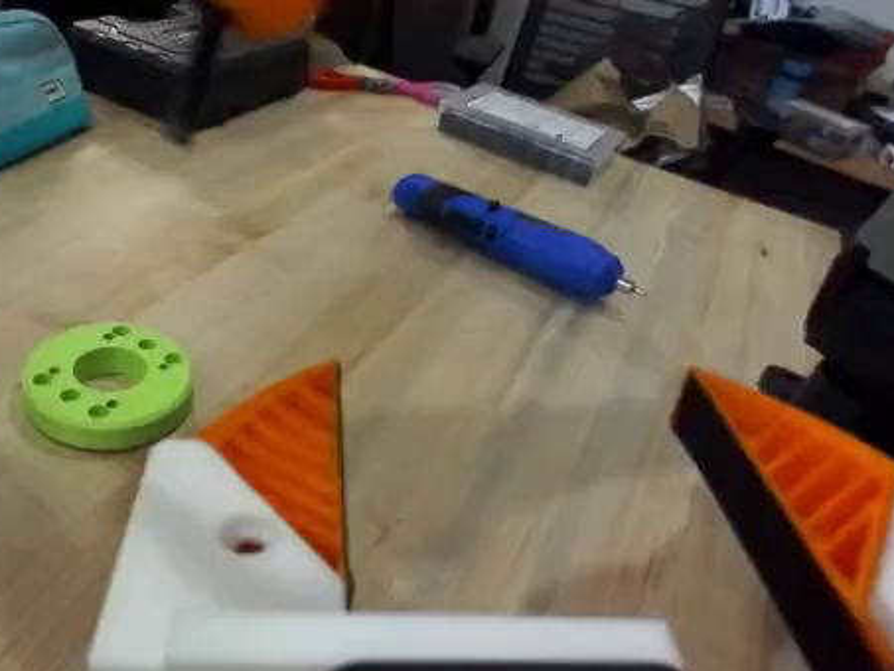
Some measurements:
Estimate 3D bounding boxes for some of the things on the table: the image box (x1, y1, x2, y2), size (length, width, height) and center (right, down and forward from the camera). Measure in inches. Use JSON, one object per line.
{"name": "green round disc", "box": [22, 324, 193, 450], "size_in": [3.3, 3.1, 0.8], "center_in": [-7.1, 1.2, 14.3]}

